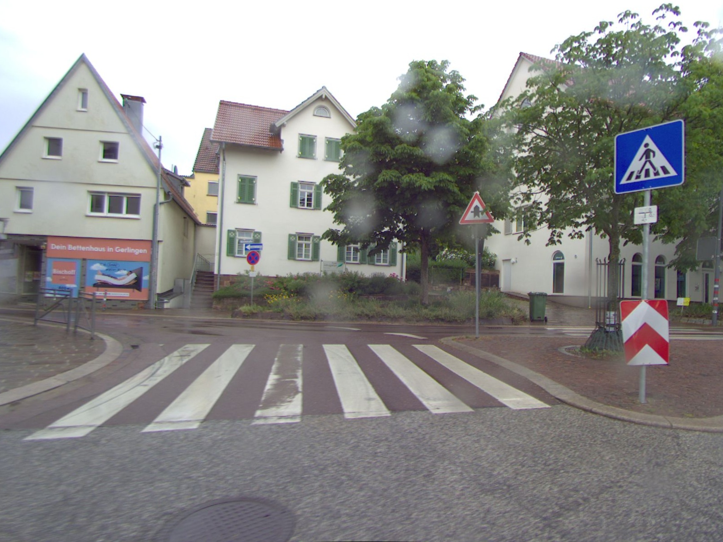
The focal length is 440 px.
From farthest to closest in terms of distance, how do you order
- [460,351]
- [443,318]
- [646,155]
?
[443,318]
[460,351]
[646,155]

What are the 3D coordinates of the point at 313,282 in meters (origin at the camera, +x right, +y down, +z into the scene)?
(-2.26, 0.53, 21.03)

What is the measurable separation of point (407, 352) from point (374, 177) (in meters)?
8.83

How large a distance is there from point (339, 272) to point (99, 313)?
10.6 meters

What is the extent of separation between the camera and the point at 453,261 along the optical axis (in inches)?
1109

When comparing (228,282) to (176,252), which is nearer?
(228,282)

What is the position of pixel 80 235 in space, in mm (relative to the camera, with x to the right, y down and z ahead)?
(-13532, -1653, 21710)

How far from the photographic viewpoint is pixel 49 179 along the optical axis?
70.9 feet

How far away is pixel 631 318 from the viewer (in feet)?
17.4

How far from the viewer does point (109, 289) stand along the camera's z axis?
21814 mm

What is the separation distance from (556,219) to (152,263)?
18426 millimetres

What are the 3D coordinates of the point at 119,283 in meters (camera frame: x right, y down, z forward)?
(-11.69, 0.57, 21.81)

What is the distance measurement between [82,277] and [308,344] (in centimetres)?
1711

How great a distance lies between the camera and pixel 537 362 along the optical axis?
760 cm

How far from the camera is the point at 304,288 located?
21.0 m

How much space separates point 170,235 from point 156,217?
2996 mm

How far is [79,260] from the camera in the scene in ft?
71.2

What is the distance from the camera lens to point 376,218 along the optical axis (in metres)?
17.1

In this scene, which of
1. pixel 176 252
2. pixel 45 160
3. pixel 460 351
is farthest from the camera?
pixel 176 252

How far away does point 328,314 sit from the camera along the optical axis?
16.9m

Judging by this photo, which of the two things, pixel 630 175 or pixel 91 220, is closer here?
pixel 630 175

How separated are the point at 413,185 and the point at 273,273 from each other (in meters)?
11.1

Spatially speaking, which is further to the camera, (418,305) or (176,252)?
(176,252)
